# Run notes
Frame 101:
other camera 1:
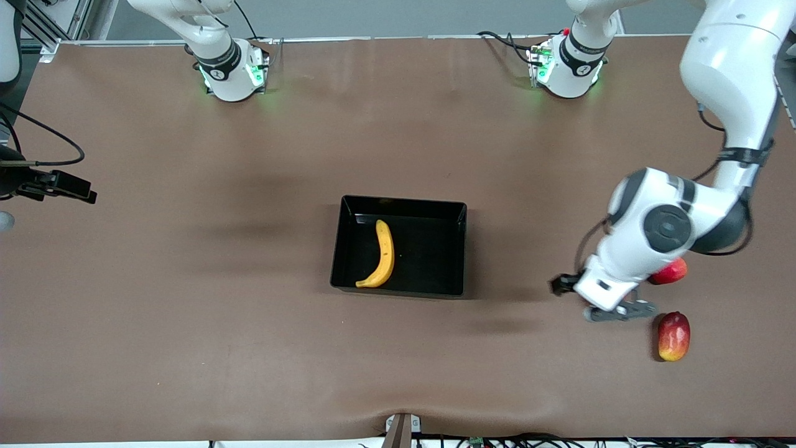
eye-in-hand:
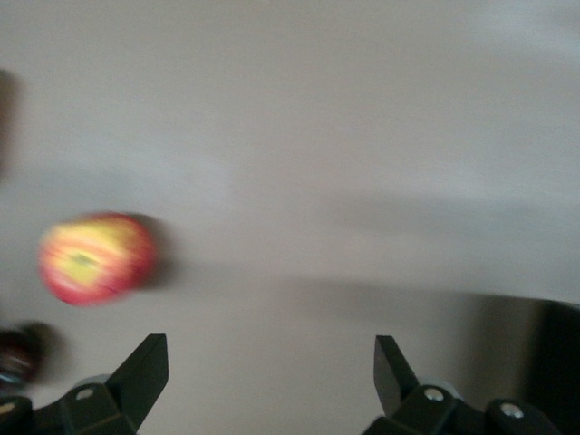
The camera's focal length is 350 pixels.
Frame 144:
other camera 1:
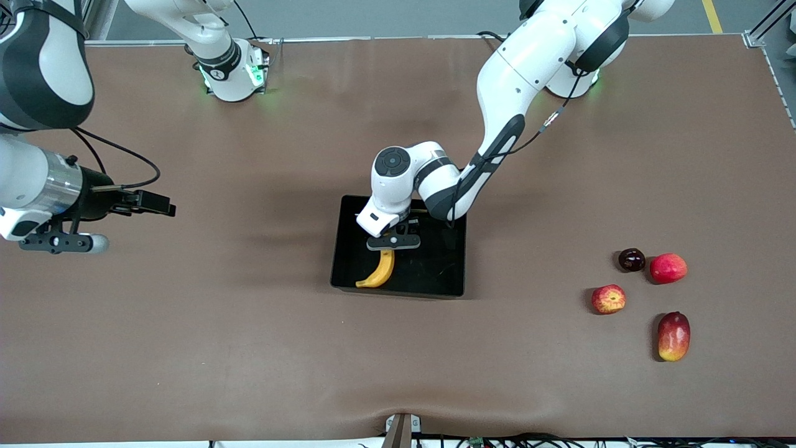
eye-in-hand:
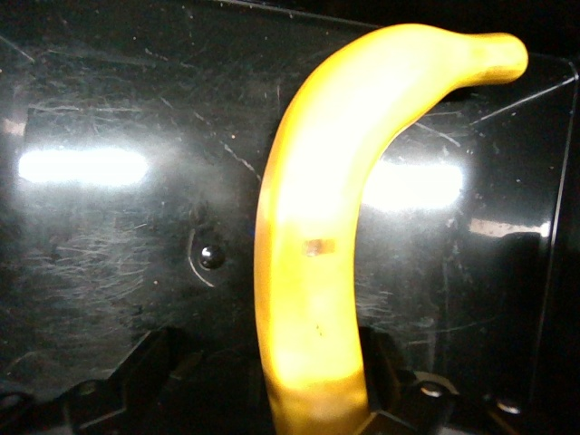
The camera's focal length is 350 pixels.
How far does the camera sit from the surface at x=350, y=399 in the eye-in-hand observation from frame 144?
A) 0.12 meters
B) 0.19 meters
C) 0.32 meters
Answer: A
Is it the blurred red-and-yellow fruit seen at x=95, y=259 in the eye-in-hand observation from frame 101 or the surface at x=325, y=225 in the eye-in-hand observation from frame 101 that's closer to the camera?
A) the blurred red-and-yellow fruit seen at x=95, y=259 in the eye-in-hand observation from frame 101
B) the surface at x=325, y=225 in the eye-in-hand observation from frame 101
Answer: A
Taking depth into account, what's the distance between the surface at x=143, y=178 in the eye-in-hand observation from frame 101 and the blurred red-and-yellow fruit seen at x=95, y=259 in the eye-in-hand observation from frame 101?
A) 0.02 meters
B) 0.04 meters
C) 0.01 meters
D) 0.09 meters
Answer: D
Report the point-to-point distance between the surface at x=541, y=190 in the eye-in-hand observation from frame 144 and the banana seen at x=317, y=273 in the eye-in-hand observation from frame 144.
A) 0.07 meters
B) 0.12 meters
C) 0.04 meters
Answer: B
